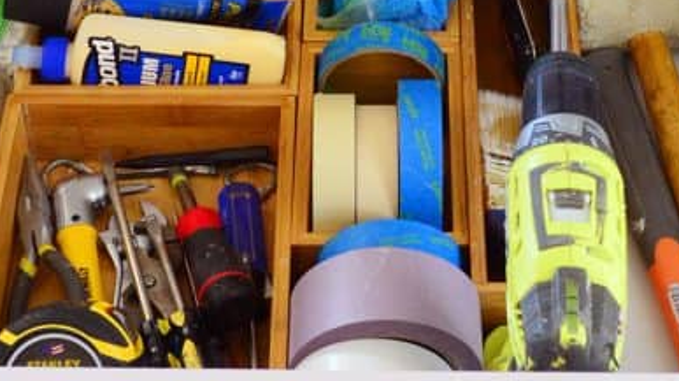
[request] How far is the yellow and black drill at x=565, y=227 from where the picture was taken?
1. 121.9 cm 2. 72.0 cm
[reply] 1.
